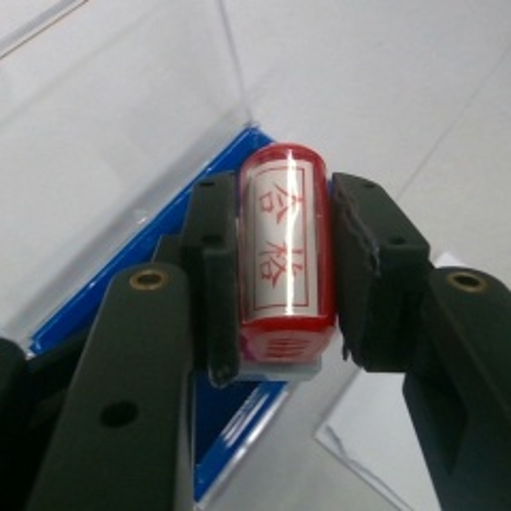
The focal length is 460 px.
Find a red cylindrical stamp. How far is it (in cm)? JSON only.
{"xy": [286, 301], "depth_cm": 9.7}
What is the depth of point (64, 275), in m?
0.194
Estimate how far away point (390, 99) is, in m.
0.248
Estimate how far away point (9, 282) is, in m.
0.190
